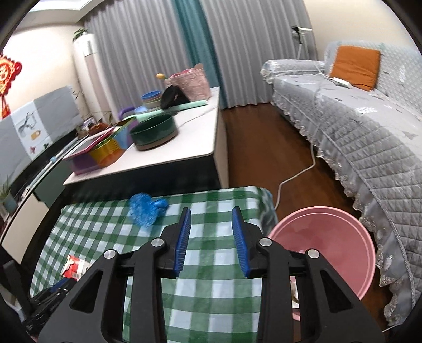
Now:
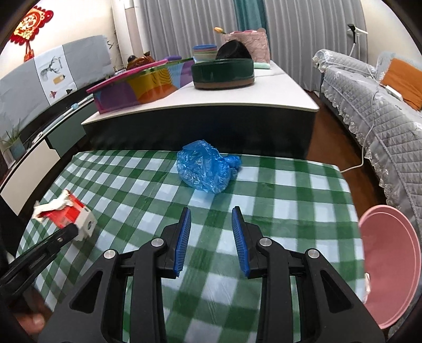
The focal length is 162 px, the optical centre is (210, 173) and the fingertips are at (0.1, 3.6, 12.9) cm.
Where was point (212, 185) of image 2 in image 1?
[145, 222]
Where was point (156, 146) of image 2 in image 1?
[119, 196]
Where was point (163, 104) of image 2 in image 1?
[114, 169]
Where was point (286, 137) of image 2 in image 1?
[206, 174]
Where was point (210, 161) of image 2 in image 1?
[144, 206]
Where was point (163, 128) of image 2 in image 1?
[119, 185]
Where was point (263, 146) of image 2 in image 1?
[187, 185]
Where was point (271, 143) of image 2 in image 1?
[193, 182]
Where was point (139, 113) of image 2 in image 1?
[101, 177]
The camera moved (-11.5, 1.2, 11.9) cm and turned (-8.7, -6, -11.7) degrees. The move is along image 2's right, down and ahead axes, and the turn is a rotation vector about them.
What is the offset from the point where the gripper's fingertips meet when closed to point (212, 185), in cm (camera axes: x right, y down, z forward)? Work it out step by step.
Match in image 1: (145, 222)
Lens distortion: too large to triangulate
Estimated depth ≈ 20.7 cm
Right of the camera = (x − centre x) × depth / focal length = (212 − 210) × 20.7 / 162 = 0.3 cm
Down from the camera = (y − centre y) × depth / focal length = (185 − 173) × 20.7 / 162 = 1.5 cm
Offset = (right, down, depth) − fingertips = (0.3, 1.5, 20.7) − (0.1, 3.6, 12.9) = (0.2, -2.1, 7.8) cm
If I closed now, would that point be between the fingertips? no
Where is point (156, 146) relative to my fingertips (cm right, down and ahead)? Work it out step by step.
Match in image 1: (119, 196)
Lens distortion: too large to triangulate
Estimated depth ≈ 33.8 cm
Right of the camera ≈ -11.8 cm
Down from the camera ≈ -5.9 cm
Offset = (right, down, depth) − fingertips = (-11.8, -5.9, 33.8) − (0.1, 3.6, 12.9) = (-11.9, -9.5, 20.9) cm
If I closed now, would that point be between the fingertips? no
